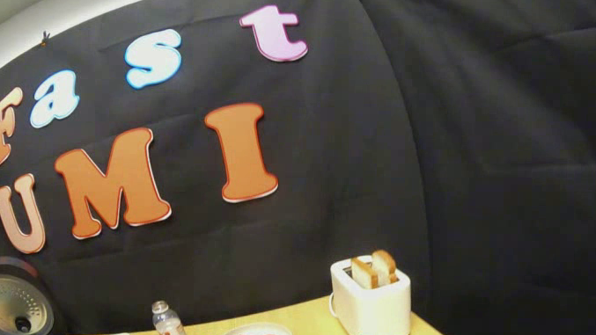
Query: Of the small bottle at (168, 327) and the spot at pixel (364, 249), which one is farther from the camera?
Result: spot at pixel (364, 249)
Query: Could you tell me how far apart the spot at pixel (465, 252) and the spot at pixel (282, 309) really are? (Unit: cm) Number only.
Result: 60
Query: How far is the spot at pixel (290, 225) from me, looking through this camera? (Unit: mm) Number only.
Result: 812
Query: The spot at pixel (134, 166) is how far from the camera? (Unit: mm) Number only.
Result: 726
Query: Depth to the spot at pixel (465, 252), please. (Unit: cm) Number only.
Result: 71
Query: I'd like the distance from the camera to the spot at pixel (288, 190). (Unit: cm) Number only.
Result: 82
